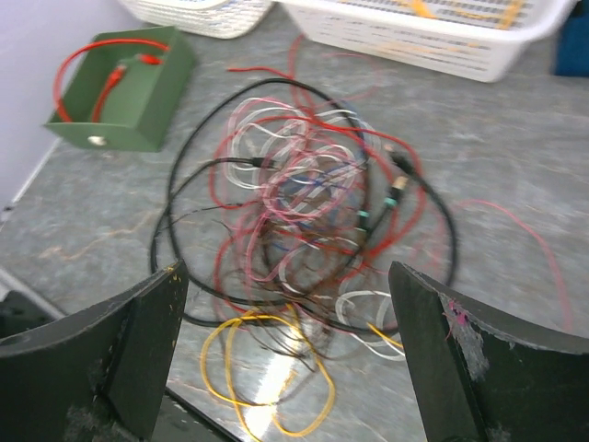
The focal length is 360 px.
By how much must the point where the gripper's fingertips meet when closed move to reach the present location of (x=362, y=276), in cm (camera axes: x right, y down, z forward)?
(7.6, 3.8, 23.4)

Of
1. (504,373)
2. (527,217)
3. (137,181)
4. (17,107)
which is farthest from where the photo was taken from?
(17,107)

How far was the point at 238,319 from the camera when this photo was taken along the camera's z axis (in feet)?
1.307

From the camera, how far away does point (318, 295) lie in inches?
15.15

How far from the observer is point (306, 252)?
0.412 m

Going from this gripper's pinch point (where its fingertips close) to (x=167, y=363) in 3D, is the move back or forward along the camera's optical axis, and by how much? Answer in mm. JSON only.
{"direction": "back", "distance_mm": 24}

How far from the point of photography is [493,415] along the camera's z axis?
0.074 m

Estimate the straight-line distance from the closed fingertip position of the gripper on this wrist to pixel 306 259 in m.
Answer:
0.262

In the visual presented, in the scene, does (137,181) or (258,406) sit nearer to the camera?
(258,406)

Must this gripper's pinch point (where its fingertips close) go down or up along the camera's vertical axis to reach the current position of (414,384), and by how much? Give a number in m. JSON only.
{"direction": "down", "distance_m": 0.035}

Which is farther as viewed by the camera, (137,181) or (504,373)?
(137,181)

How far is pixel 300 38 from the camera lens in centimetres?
55.0

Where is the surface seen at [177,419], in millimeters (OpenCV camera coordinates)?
(-126, 214, 387)

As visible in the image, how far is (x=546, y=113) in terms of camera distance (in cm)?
39.5

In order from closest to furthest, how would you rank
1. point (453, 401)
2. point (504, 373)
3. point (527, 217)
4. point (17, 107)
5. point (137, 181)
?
1. point (504, 373)
2. point (453, 401)
3. point (527, 217)
4. point (137, 181)
5. point (17, 107)

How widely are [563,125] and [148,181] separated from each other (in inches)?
20.84

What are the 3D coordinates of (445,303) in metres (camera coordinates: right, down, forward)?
(0.042, 0.022, 0.097)

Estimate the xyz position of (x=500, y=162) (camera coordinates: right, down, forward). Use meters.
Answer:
(0.226, -0.065, 0.390)

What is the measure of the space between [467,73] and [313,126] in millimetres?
195

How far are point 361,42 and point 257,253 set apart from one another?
0.306 m

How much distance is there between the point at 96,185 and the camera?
1.847 feet

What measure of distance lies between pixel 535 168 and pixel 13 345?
1.455 feet

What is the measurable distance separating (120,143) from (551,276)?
0.576m

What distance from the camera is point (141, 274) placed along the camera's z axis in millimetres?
473

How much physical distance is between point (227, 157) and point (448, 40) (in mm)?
303

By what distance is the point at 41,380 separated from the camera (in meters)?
0.063

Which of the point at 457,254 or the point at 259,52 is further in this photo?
the point at 259,52
